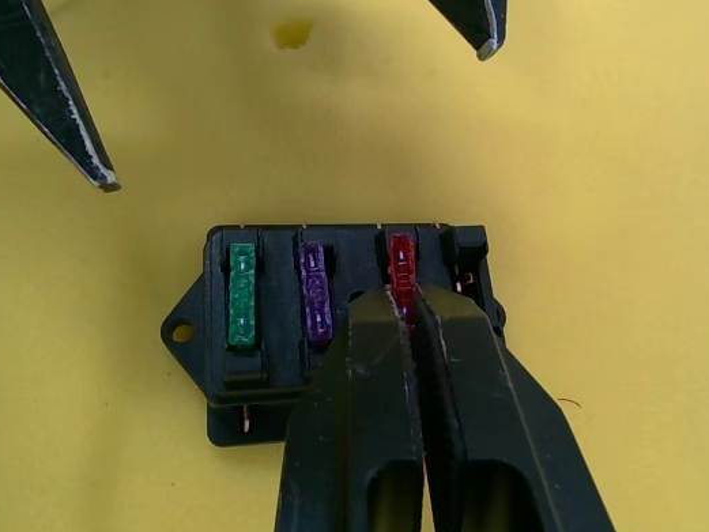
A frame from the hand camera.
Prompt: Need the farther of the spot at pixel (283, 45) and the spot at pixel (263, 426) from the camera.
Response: The spot at pixel (283, 45).

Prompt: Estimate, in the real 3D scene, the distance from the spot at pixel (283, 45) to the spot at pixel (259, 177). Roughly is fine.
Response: About 43 millimetres.

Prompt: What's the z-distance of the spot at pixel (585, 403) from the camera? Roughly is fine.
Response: About 138 millimetres.

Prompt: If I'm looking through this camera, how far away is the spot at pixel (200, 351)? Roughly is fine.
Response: About 121 millimetres.

